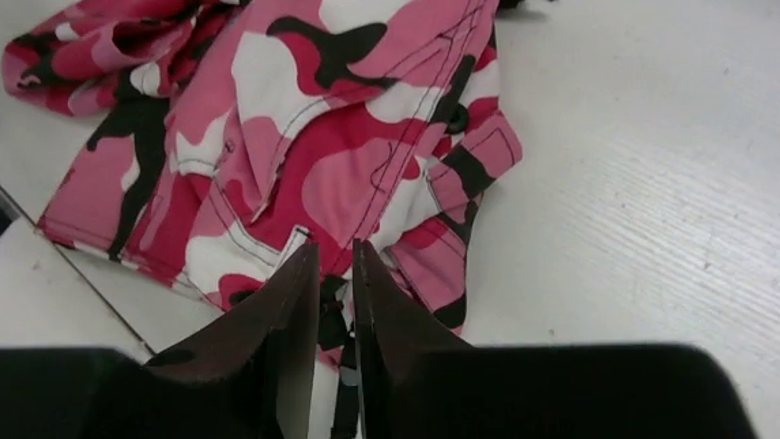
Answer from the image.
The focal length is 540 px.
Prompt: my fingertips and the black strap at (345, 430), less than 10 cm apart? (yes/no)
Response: no

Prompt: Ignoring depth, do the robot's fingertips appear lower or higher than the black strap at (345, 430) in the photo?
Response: higher

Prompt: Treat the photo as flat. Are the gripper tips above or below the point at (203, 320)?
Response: above

